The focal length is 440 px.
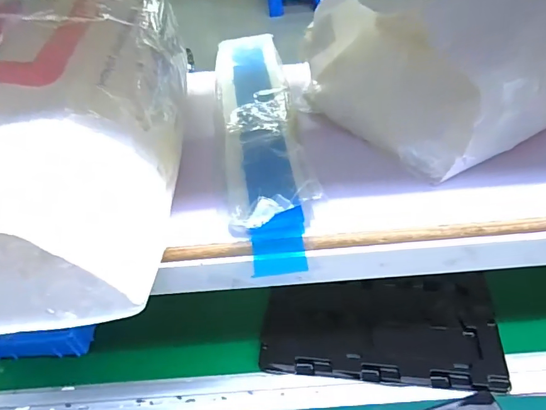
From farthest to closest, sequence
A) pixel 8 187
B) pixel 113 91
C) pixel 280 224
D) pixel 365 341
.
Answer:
pixel 365 341 → pixel 280 224 → pixel 113 91 → pixel 8 187

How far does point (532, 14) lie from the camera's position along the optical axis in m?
0.344

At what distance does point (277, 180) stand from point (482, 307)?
33.1cm

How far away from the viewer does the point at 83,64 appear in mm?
311

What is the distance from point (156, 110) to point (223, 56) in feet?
0.774

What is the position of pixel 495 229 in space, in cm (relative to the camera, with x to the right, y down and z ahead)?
(17.9, 2.0, 35.8)

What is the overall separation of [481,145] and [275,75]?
0.255 metres

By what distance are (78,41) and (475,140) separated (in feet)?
1.035

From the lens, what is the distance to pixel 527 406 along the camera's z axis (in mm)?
479

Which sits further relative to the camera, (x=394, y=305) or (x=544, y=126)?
(x=394, y=305)

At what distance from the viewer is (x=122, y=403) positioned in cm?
51.2

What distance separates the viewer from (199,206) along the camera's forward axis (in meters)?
0.372

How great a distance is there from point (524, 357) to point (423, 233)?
0.998 feet

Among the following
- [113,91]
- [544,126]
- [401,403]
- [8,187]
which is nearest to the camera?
[8,187]

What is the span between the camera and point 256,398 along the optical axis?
50.8cm

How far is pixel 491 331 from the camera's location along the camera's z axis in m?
0.520

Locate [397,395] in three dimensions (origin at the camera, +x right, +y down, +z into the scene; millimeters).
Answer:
(135, 207, 483)

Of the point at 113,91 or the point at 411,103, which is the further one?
the point at 411,103

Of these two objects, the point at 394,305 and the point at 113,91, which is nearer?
the point at 113,91

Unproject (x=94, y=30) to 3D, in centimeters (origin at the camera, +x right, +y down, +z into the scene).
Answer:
(-13.7, -13.4, 34.0)

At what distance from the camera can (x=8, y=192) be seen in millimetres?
256

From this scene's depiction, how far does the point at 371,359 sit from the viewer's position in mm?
516

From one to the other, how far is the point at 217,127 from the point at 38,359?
14.52 inches
